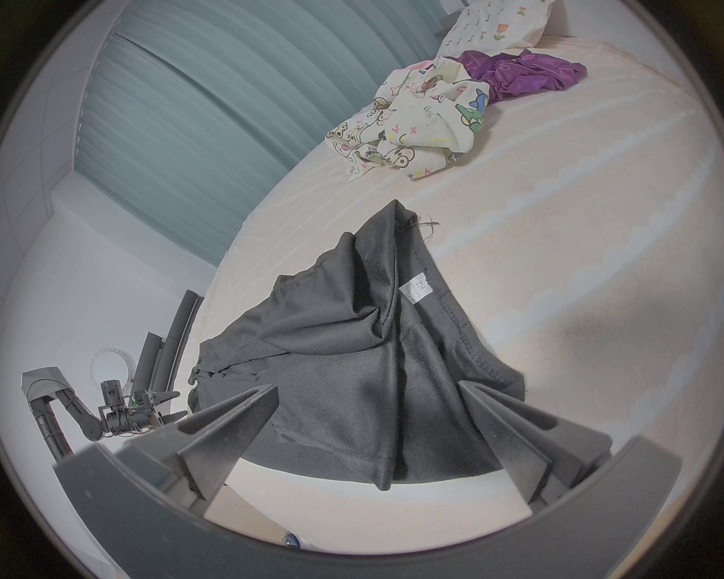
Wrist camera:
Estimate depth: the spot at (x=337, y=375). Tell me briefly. The spot at (x=337, y=375) appears at a camera distance of 13.1 centimetres.
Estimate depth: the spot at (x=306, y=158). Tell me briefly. The spot at (x=306, y=158) appears at a camera distance of 91.9 centimetres.
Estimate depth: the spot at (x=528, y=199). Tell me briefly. The spot at (x=528, y=199) appears at a camera distance of 11.0 centimetres.
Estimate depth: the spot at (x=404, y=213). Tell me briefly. The spot at (x=404, y=213) appears at a camera distance of 17.2 centimetres.
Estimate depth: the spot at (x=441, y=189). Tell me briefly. The spot at (x=441, y=189) appears at a camera distance of 17.3 centimetres.
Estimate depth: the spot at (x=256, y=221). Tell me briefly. The spot at (x=256, y=221) appears at a camera distance of 84.3 centimetres.
